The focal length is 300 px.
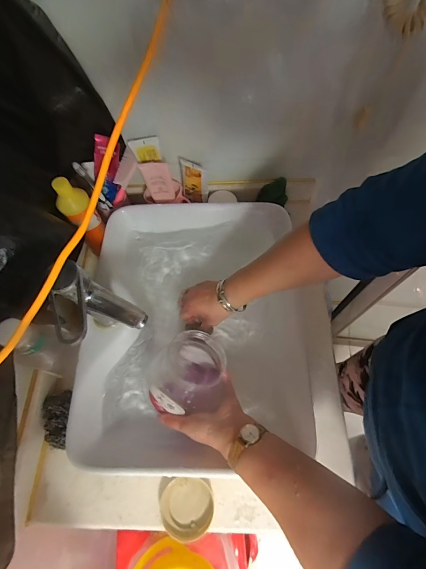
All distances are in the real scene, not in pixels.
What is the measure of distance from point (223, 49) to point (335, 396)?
60.0 centimetres

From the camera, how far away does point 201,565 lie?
1.513 feet

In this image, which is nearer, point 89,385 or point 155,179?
point 89,385

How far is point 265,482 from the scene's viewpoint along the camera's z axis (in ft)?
1.048

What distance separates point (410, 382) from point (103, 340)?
412 millimetres

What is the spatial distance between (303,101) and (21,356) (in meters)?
0.586

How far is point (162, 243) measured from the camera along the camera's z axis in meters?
0.627

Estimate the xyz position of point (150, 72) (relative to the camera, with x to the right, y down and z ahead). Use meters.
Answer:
(-0.102, -0.343, 0.489)

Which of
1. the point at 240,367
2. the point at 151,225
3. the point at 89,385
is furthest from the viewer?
the point at 151,225

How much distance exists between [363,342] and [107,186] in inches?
39.56

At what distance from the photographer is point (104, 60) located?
52.6 centimetres

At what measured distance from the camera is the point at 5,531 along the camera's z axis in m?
0.334

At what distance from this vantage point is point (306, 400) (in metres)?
0.490

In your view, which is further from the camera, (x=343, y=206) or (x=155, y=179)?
(x=155, y=179)

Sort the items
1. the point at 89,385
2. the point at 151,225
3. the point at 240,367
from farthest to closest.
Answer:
the point at 151,225
the point at 240,367
the point at 89,385

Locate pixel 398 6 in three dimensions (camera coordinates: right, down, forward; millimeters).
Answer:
(223, -334, 363)

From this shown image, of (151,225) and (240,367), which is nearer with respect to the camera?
(240,367)

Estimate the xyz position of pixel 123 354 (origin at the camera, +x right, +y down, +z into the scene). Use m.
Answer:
(-0.147, 0.115, 0.497)

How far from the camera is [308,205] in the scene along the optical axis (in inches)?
27.86

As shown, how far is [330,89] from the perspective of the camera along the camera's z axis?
18.75 inches

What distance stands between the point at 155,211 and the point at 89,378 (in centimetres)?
31.9

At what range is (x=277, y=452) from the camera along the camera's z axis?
336mm

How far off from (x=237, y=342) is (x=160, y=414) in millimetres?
181
